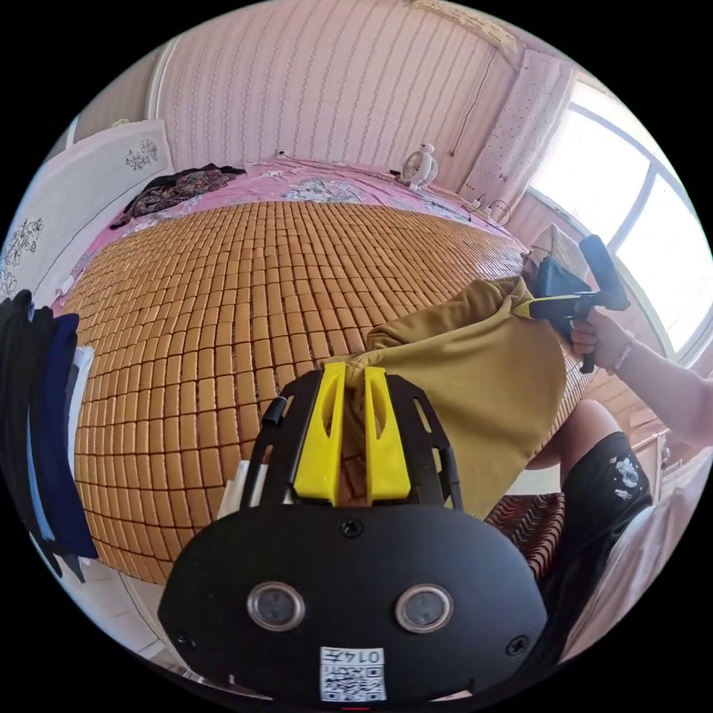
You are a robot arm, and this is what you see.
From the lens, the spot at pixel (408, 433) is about 0.080 m away.
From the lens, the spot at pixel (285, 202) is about 0.469 m away.
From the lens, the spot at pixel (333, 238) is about 0.383 m away.
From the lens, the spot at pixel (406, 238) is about 0.462 m away.
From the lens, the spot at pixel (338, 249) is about 0.361 m away.
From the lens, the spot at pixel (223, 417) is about 0.174 m away.
